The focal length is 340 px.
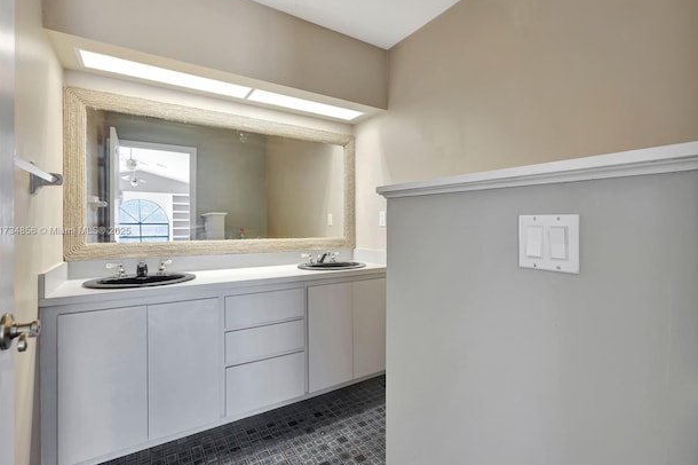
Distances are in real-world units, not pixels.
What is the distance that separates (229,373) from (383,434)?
0.91 metres

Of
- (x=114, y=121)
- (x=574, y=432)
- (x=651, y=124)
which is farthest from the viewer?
(x=114, y=121)

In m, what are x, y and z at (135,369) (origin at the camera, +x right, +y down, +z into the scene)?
(-0.99, 0.63, 1.57)

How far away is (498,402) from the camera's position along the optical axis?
2.82ft

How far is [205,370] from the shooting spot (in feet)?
5.69

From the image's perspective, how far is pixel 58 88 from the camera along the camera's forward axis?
1713 millimetres

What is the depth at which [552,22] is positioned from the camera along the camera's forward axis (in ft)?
5.13

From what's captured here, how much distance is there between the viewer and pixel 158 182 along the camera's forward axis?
2.08 metres

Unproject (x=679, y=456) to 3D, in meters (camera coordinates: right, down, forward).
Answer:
(0.56, 0.38, 0.57)

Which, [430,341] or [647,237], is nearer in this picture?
[647,237]

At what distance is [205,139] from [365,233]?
136cm

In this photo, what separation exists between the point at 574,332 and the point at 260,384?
1663 mm

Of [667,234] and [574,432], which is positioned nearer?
[667,234]

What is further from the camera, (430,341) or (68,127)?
(68,127)

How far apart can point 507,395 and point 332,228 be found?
6.79 ft

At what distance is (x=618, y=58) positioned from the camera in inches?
53.2

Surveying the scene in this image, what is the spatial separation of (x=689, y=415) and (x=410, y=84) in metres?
2.26

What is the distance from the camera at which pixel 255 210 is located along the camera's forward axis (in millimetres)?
2441

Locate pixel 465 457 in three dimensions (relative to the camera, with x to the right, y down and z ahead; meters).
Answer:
(0.32, 0.63, 0.94)

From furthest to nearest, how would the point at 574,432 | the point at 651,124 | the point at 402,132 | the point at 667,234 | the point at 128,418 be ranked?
the point at 402,132
the point at 128,418
the point at 651,124
the point at 574,432
the point at 667,234

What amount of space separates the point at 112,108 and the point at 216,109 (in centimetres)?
58

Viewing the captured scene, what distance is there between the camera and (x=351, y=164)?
2.84 metres

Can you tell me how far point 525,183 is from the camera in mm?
774
